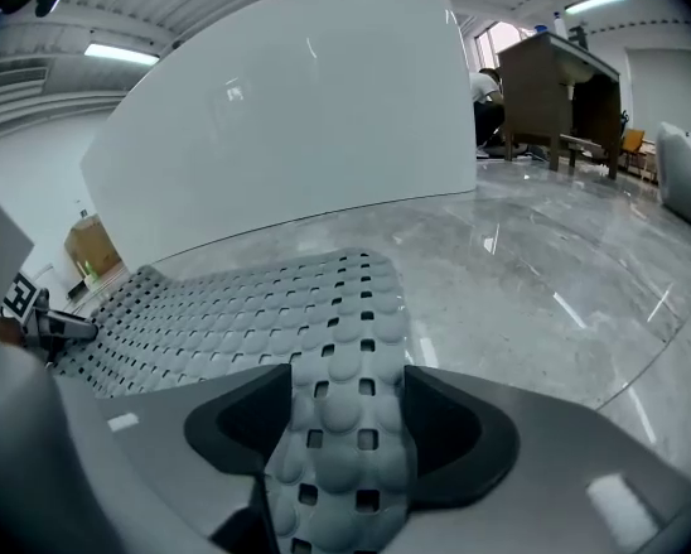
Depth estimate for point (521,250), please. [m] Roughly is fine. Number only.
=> 0.18
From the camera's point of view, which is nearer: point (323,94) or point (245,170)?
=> point (323,94)
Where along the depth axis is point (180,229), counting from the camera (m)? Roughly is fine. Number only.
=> 0.47
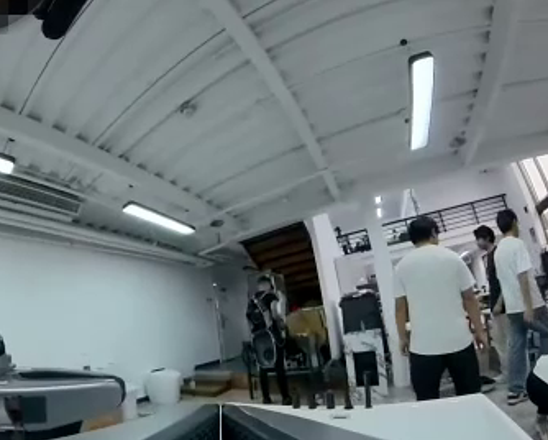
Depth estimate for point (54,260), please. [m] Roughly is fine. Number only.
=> 2.47
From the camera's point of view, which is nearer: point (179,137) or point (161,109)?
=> point (161,109)
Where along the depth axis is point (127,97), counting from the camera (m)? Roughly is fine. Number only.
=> 1.71
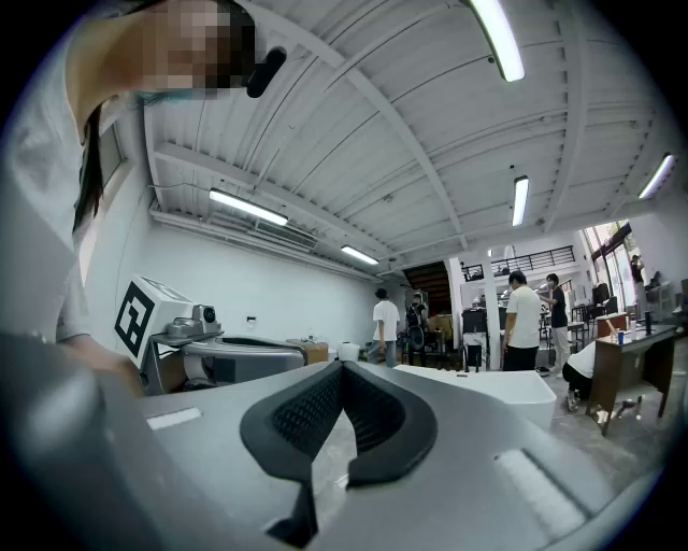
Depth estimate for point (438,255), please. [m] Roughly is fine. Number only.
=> 3.71
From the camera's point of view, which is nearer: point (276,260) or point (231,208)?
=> point (231,208)
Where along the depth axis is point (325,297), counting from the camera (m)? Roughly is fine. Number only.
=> 4.23
